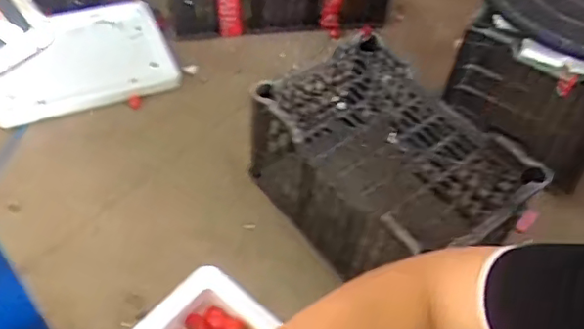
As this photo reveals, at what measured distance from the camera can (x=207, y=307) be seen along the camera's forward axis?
66.4 cm

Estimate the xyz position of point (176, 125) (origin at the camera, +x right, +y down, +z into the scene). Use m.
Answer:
(-0.216, -0.072, 1.114)

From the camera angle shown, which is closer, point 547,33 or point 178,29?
point 547,33

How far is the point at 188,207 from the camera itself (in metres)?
1.018

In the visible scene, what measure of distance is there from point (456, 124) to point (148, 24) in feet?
2.209

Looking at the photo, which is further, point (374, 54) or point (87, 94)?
point (87, 94)

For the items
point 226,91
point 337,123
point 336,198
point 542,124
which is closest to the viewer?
point 336,198

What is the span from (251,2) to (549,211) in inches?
27.34

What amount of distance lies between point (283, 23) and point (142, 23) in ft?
0.978

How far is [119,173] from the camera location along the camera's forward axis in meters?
1.059

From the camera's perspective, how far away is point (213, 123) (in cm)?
112.7

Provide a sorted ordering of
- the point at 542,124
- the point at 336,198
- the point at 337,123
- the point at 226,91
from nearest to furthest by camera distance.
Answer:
the point at 336,198, the point at 337,123, the point at 542,124, the point at 226,91

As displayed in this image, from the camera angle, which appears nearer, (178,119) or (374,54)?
(374,54)

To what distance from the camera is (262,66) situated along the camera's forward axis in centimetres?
126.7

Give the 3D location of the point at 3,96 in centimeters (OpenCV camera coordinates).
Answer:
(-52.5, -12.4, 108.6)

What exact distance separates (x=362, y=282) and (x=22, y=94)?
2.970 feet

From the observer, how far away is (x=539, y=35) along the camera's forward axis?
93.4cm

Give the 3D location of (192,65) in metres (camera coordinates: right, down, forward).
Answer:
(-0.206, -0.204, 1.227)

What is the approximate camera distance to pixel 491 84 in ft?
3.427

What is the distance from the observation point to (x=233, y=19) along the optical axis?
123.2cm

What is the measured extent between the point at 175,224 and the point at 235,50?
42.4 centimetres

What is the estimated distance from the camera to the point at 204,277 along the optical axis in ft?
2.176

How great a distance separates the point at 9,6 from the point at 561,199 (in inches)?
36.71
